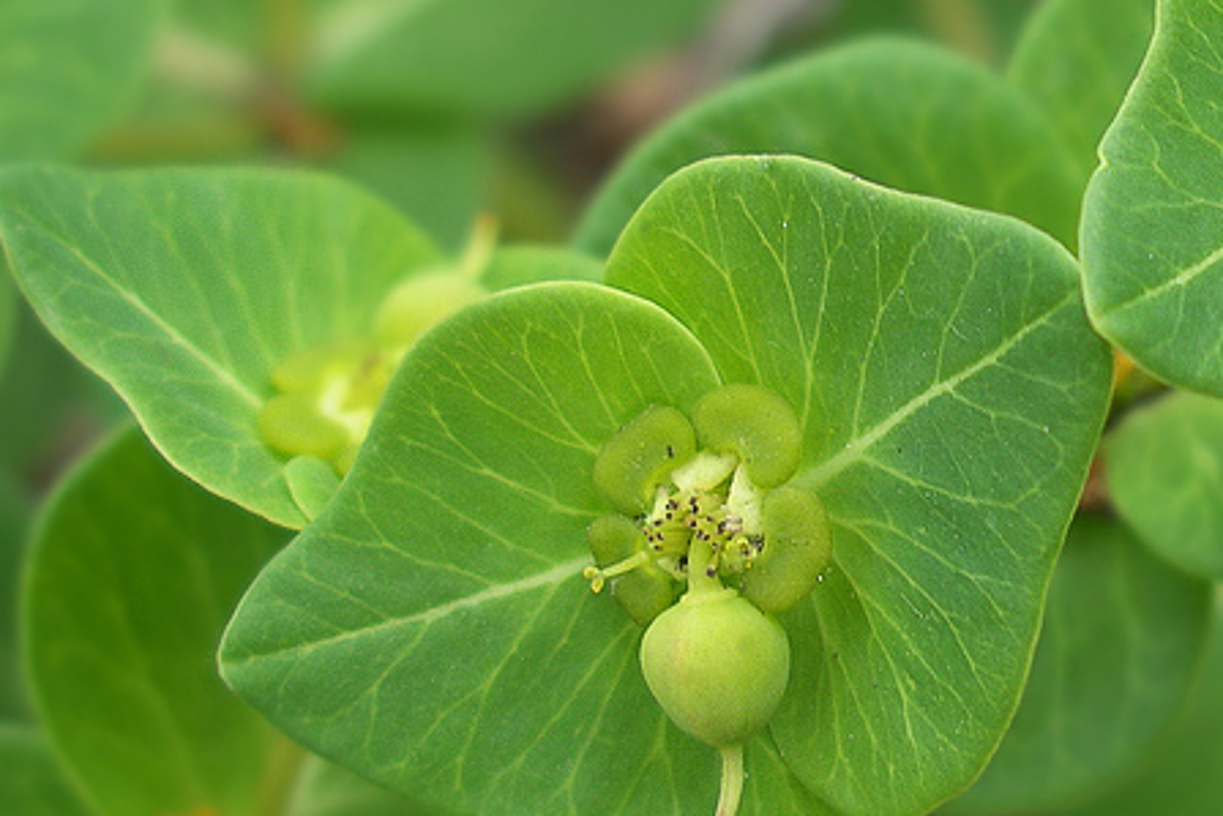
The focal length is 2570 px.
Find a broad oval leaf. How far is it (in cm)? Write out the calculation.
Pixel: (891, 448)
Opposite edges: (831, 170), (967, 781)
Size in the image = sqrt((967 - 831)^2 + (781 - 170)^2) = 626 px
Physical size ≈ 1.4 cm
Distance = focal length * physical size / size in the image = 2570 * 1.4 / 626 = 5.7 cm
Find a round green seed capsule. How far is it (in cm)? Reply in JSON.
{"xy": [716, 667], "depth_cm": 5.5}
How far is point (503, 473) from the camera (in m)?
0.059
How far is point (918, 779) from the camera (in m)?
0.057
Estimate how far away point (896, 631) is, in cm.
5.8
